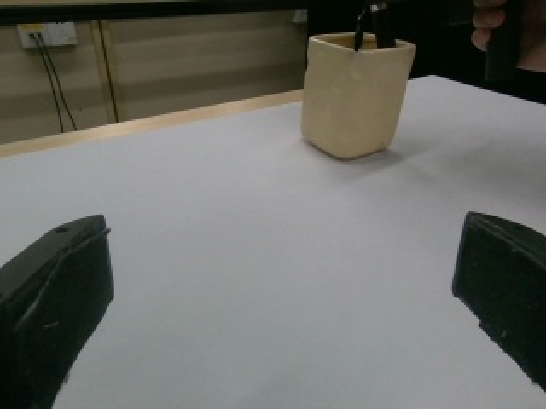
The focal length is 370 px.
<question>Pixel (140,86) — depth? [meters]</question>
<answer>1.464 meters</answer>
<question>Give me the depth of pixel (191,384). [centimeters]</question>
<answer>17.7 centimeters</answer>
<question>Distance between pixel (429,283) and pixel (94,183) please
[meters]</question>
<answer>0.283 meters</answer>
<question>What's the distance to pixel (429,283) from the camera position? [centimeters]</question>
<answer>24.7 centimeters</answer>
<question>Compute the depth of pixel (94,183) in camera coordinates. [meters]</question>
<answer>0.325 meters</answer>
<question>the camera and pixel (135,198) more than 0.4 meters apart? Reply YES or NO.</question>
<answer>NO</answer>
